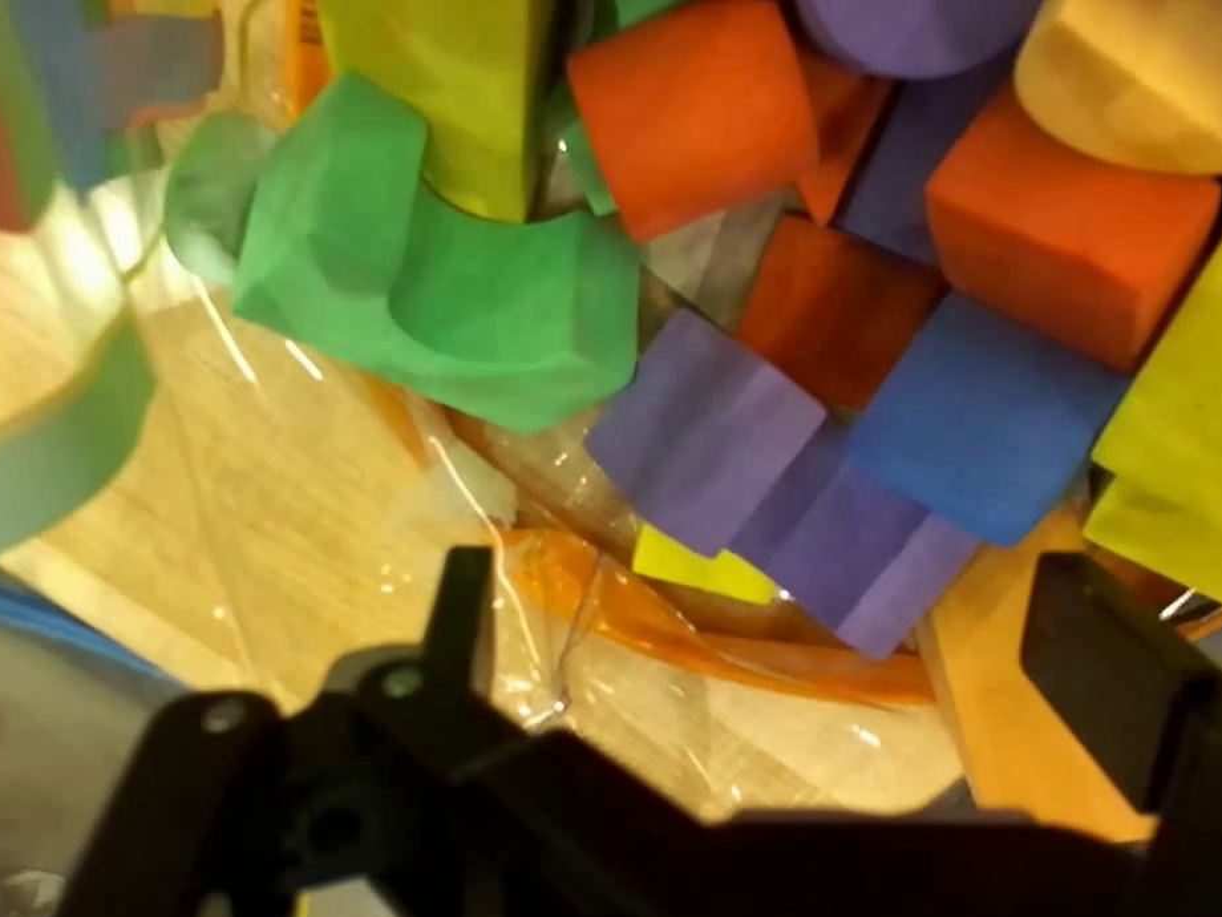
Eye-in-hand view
If you tore the picture into two strips with a vertical tear separating the green block at column 436, row 306 from the blue block at column 987, row 417, which strip would the blue block at column 987, row 417 be on, the left or right strip?
A: left
B: right
B

Sliding the green block at column 436, row 306 straight sideways in the image until it meets the blue block at column 987, row 417, which direction would it travel: right or left?
A: right
B: left
A

